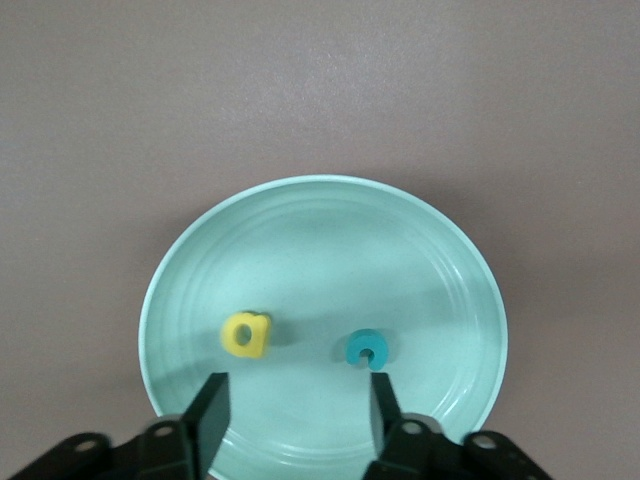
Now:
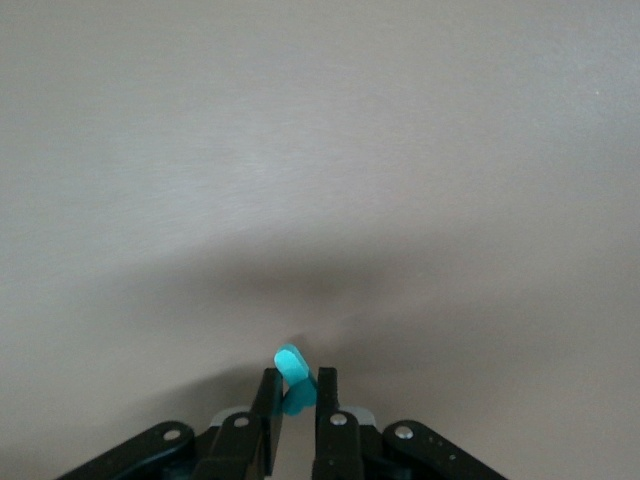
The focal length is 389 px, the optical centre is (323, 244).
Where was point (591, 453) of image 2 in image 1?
out of view
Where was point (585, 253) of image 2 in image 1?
out of view
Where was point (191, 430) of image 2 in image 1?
on the gripper
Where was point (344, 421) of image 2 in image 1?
on the gripper
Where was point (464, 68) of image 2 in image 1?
out of view
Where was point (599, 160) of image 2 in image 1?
out of view
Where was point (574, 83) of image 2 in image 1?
out of view
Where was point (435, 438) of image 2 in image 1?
on the gripper
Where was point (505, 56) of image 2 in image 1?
out of view
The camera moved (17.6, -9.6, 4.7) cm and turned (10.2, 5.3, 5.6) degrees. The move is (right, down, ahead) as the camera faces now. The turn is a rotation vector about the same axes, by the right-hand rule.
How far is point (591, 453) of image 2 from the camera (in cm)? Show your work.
In image 1: out of view, so can't triangulate
Depth ~ 20.6 cm
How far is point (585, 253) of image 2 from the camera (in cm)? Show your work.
In image 1: out of view, so can't triangulate
Depth ~ 20.0 cm
